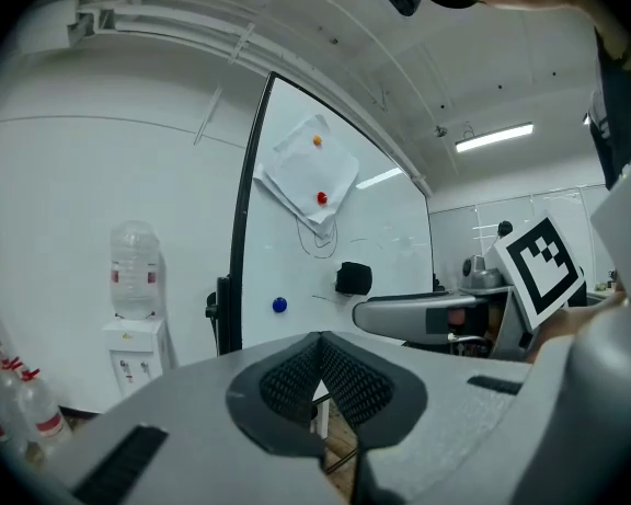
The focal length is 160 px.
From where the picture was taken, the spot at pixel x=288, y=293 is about 32cm away.
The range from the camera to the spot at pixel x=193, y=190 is 95cm.
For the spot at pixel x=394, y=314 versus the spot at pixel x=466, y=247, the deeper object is the spot at pixel x=466, y=247.
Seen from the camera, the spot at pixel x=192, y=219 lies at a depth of 94cm.
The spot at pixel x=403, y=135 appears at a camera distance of 215cm.
